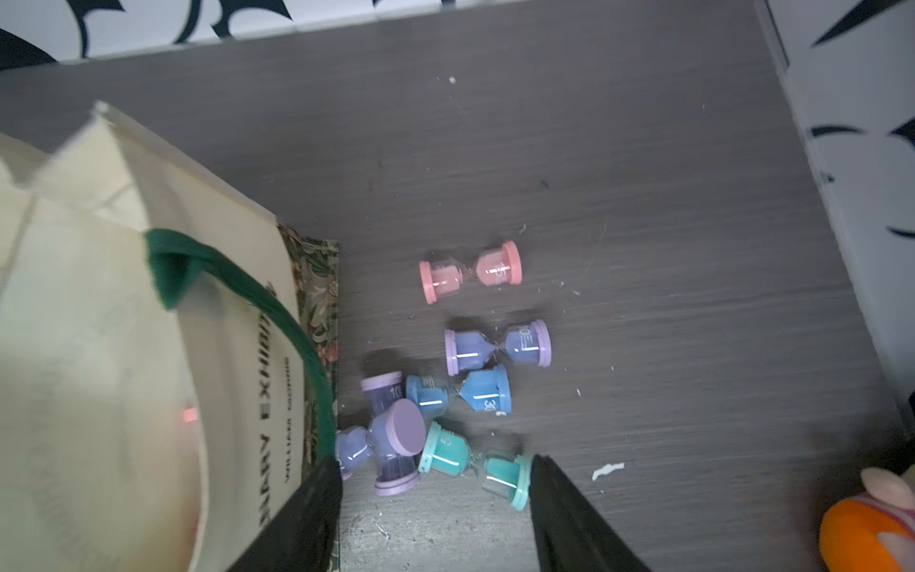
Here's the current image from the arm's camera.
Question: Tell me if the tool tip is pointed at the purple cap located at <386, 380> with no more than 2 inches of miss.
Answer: No

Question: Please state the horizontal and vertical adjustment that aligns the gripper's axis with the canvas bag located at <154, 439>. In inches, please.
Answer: Left: 9.1 inches, down: 4.9 inches

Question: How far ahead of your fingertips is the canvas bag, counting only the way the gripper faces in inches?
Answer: Roughly 4.4 inches

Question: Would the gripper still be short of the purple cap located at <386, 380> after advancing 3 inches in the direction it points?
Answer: Yes

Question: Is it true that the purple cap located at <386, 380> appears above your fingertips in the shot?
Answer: Yes

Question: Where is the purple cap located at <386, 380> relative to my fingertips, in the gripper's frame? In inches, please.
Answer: Left: 2.4 inches, down: 5.1 inches, forward: 7.1 inches

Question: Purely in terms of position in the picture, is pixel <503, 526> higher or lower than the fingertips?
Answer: Lower

